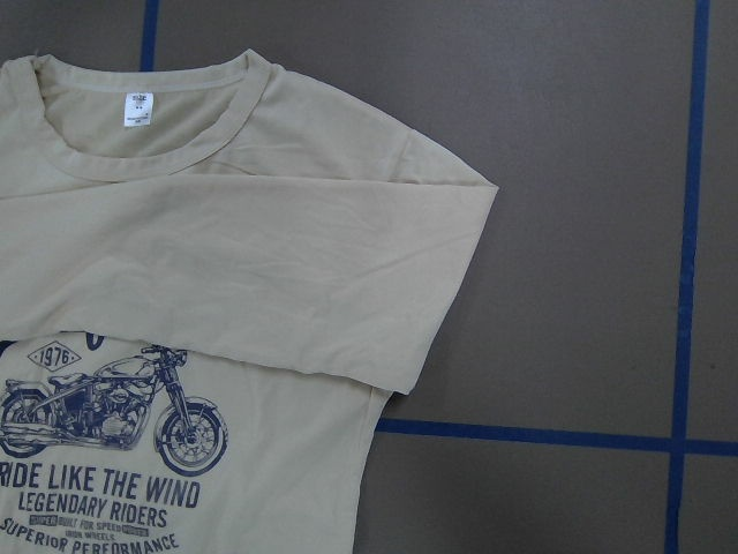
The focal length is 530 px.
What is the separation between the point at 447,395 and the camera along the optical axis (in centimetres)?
37.6

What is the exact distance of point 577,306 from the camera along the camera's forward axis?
375 mm

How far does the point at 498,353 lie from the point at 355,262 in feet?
0.39

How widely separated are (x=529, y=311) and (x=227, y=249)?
0.22 metres

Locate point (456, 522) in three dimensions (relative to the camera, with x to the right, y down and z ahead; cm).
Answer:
(6.0, 17.3, 37.3)

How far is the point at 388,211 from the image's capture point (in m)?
0.38

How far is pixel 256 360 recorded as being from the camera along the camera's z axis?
1.240 feet

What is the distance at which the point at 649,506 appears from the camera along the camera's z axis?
1.209 feet

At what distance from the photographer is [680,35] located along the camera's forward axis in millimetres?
377

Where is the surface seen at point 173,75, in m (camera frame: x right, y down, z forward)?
(-0.144, -0.146, 0.390)

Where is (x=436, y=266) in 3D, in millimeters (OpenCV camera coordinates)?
(46, -7, 373)

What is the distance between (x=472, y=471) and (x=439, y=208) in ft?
0.61

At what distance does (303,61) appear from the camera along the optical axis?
388mm

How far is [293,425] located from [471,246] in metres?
0.18

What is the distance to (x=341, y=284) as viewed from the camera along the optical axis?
0.38m

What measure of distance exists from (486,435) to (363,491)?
0.09m

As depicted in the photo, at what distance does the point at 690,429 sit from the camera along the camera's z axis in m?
0.37

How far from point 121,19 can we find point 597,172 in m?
0.36
